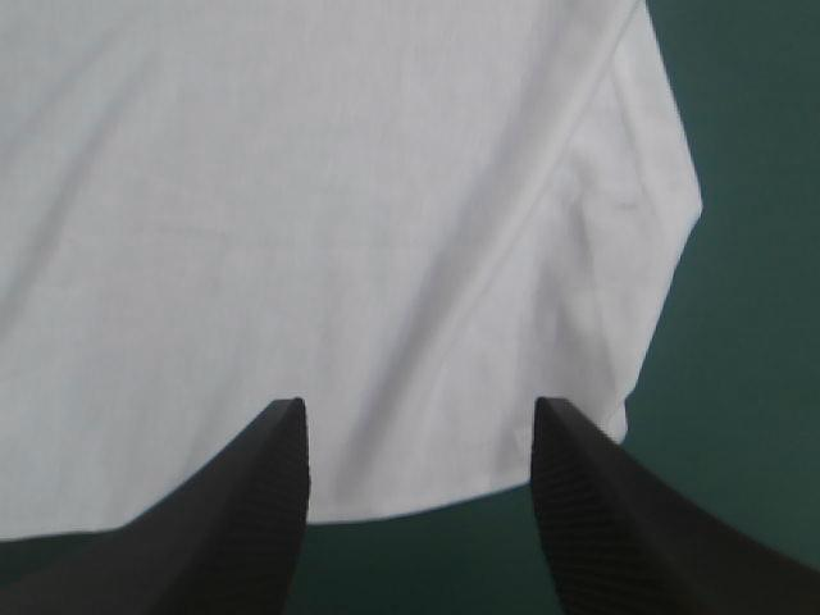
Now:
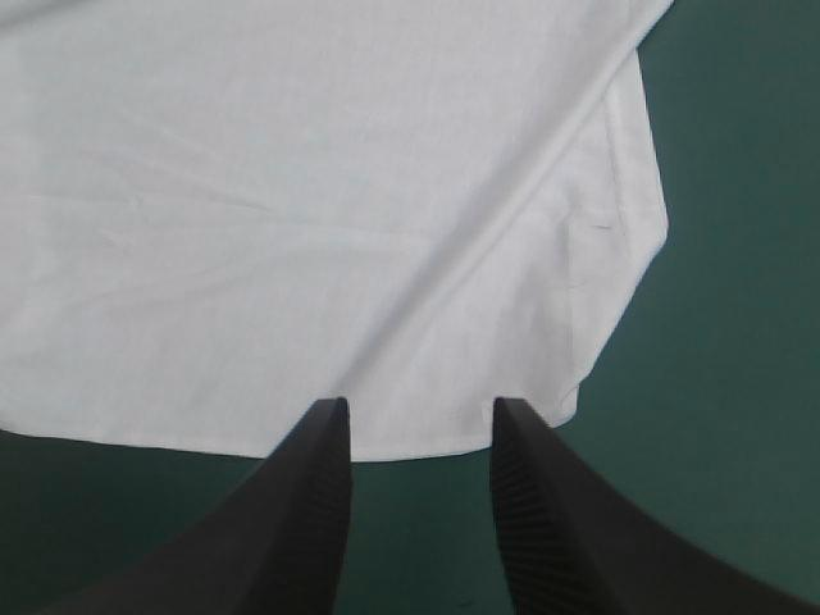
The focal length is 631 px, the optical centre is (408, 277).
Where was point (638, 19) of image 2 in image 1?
out of view
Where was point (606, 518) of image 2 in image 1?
on the gripper
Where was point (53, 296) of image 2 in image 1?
out of view
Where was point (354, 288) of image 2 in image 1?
[349, 322]
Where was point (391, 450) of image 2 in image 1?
[419, 497]
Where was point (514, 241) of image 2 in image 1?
[524, 240]
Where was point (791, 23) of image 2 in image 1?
out of view
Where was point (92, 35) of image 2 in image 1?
out of view
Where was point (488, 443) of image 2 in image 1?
[527, 475]
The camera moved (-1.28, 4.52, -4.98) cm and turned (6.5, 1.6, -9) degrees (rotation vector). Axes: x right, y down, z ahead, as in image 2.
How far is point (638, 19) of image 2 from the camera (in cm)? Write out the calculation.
Same point in image 1: out of view, so can't triangulate
Depth: about 37.6 cm
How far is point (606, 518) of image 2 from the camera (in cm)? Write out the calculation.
Same point in image 1: it moves with the camera, so can't triangulate
Depth: about 7.8 cm
